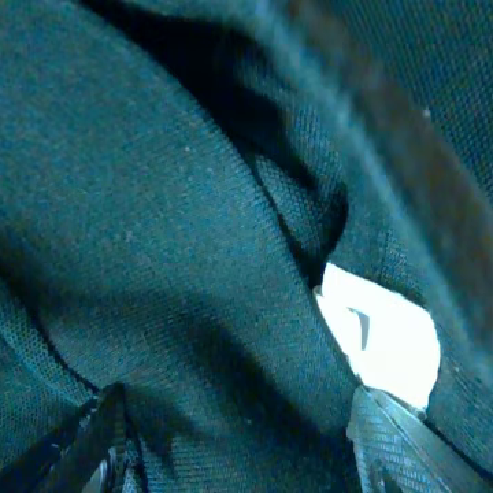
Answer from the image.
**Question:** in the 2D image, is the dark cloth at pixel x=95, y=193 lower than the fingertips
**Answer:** no

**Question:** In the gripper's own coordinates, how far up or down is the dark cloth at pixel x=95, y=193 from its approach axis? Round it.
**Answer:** 0.04m up

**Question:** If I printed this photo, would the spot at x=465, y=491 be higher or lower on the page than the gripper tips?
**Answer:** lower

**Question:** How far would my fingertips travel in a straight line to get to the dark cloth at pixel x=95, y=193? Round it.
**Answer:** 0.06m

